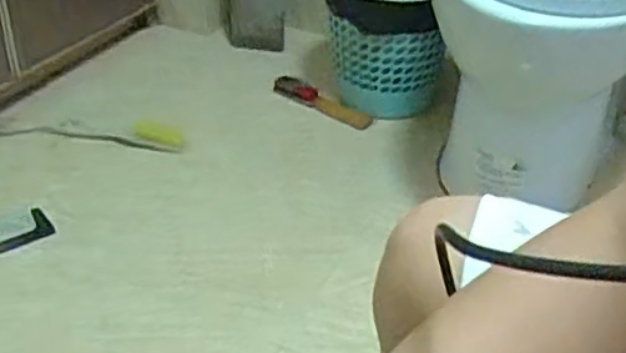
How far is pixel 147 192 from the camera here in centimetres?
117.7

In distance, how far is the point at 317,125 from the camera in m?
1.29

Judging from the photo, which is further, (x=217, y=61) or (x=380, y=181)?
(x=217, y=61)

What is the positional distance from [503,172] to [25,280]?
658 mm

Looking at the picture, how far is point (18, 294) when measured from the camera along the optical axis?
1.02 m

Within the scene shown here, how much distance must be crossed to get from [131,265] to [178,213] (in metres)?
0.11

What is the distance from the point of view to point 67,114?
1301mm

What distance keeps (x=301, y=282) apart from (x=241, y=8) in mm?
632

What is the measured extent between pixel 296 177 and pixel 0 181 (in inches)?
16.72

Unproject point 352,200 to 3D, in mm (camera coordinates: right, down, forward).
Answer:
(59, 35, 1140)

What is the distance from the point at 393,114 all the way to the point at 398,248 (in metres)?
0.92

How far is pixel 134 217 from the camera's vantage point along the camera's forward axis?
3.713 ft

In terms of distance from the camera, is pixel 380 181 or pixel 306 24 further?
pixel 306 24

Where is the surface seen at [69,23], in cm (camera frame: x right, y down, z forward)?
(-42.8, -27.2, 137.2)

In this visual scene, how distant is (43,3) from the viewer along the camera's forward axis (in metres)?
1.28

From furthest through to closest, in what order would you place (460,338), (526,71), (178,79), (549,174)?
1. (178,79)
2. (549,174)
3. (526,71)
4. (460,338)

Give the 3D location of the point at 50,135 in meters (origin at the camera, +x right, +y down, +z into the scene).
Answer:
(-0.420, -0.069, 1.272)

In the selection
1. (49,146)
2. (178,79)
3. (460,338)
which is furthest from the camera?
(178,79)

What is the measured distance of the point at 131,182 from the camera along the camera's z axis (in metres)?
1.20

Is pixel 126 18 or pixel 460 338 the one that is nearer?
pixel 460 338

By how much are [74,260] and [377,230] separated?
1.357ft

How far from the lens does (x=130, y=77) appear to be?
139.2 cm

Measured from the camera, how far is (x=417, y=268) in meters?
0.41
